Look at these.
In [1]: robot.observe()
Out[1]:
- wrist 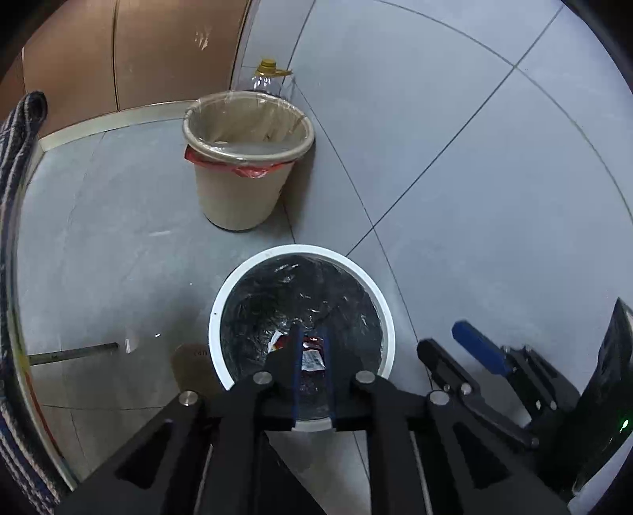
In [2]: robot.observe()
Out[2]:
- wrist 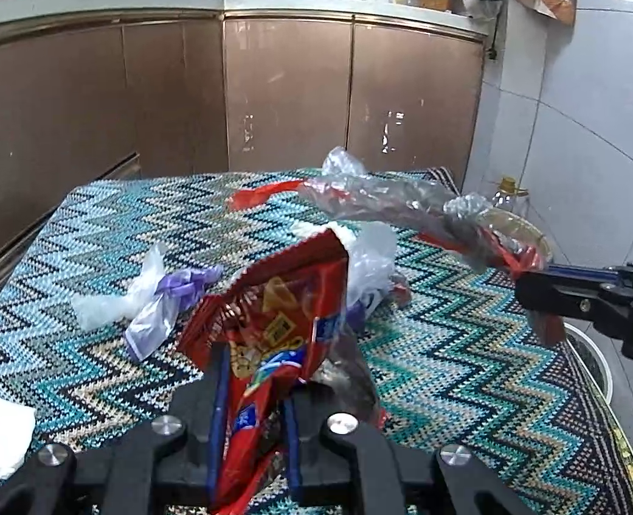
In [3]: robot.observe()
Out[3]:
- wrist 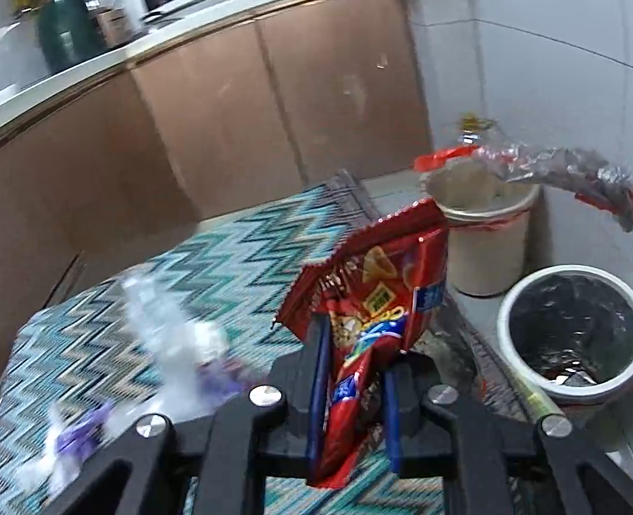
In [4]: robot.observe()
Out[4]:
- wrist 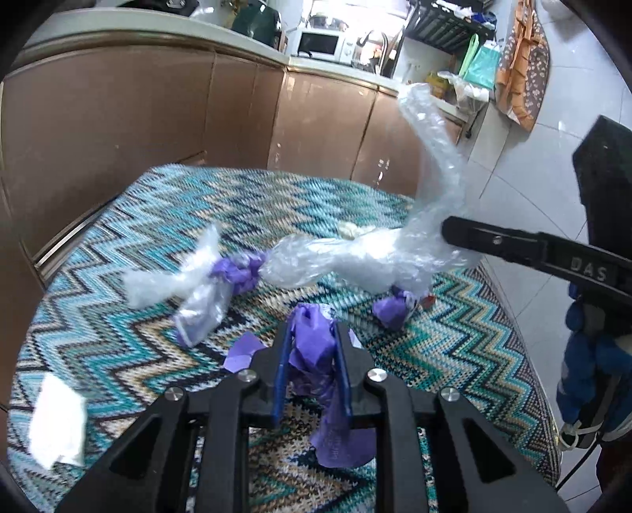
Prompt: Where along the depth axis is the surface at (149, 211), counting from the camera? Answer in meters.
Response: 0.264 m

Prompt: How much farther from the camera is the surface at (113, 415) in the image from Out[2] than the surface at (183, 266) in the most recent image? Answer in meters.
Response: 0.039 m

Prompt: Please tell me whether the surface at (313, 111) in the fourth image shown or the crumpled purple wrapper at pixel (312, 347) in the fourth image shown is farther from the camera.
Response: the surface at (313, 111) in the fourth image shown

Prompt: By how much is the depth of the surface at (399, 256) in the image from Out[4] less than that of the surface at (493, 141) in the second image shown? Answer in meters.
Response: 0.890 m

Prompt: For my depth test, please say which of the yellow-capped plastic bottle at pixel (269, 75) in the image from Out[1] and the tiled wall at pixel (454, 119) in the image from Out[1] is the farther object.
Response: the yellow-capped plastic bottle

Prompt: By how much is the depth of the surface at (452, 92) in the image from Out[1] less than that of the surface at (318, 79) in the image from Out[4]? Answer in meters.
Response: 0.709 m

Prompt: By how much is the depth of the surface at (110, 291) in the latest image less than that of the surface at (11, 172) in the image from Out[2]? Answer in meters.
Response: 0.246 m

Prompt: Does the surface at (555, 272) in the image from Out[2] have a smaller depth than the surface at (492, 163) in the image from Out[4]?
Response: yep

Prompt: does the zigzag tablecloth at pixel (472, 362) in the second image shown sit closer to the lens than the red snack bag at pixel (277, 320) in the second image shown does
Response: nope

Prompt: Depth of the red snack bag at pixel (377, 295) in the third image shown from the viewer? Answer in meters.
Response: 0.104 m

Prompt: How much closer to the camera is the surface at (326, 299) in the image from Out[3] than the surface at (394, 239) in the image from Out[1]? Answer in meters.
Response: 0.205 m

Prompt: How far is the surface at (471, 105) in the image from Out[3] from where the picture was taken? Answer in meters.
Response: 0.943 m

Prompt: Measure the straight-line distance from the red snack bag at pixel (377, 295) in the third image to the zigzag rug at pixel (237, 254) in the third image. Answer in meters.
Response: 0.383 m

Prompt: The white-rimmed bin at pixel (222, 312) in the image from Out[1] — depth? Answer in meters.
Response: 0.269 m

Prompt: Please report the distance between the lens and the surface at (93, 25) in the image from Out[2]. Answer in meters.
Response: 0.504 m

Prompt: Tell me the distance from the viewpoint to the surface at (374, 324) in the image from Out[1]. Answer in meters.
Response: 0.350 m

